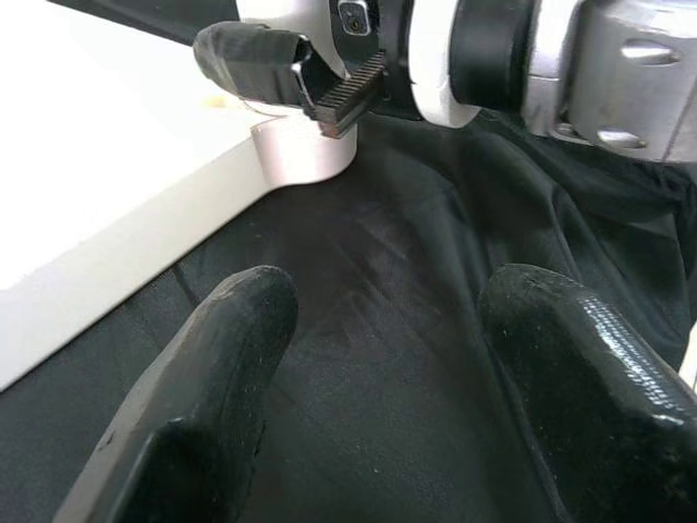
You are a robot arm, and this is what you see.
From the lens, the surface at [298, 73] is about 138mm away.
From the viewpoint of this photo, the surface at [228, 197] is 196mm away.
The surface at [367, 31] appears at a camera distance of 142mm.
